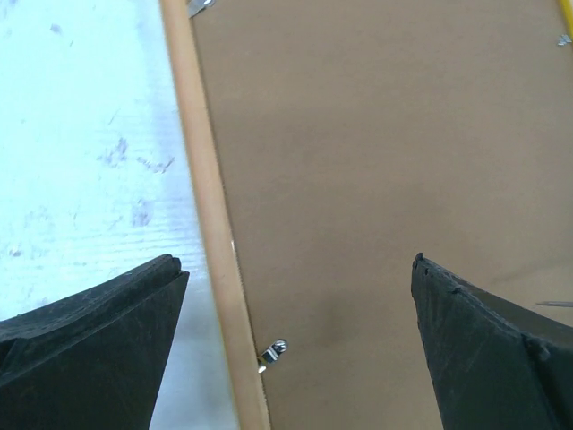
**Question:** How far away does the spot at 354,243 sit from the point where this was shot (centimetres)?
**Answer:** ~23.7cm

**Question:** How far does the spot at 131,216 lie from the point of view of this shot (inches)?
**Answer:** ~8.6in

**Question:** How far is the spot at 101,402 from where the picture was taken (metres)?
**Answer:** ~0.094m

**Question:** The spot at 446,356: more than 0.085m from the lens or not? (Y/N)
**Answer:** Y

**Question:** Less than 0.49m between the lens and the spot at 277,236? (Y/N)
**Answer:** Y

